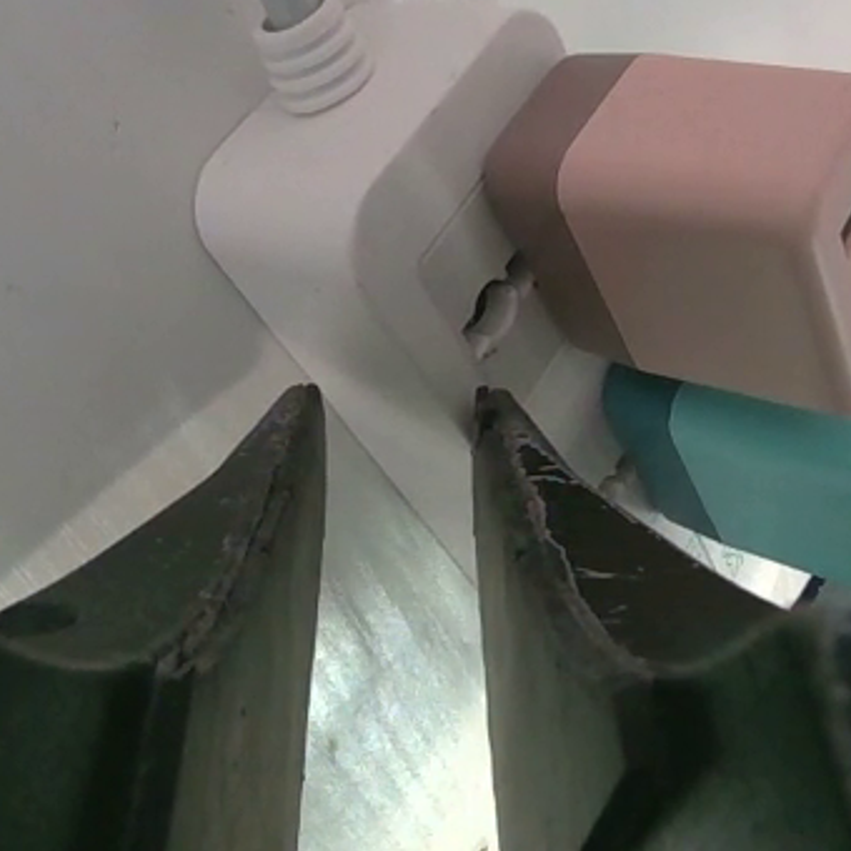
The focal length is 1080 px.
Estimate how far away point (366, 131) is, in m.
0.135
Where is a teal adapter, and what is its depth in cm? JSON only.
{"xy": [819, 489], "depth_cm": 15.0}
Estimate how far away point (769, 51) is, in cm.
25.7
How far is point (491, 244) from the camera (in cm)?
14.5
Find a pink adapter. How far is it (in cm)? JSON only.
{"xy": [694, 176], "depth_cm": 12.1}
